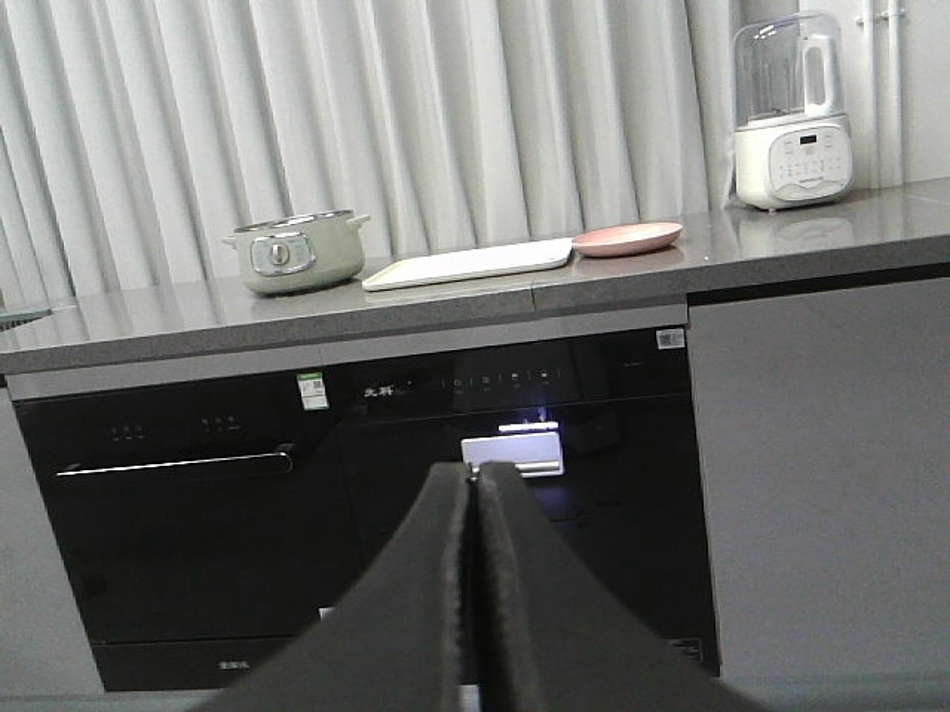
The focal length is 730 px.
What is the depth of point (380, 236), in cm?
179.7
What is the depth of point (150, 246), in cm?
193.8
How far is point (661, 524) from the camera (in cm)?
120.2
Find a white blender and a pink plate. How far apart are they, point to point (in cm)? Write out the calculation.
White blender: pixel (793, 129), depth ~ 139.2 cm
Pink plate: pixel (647, 236), depth ~ 132.8 cm
Difference across the image ~ 35.5 cm
Depth difference = 139.2 - 132.8 = 6.4 cm
Straight-line distance = sqrt(difference across the image**2 + depth difference**2) = sqrt(35.5**2 + 6.4**2) = 36.1 cm
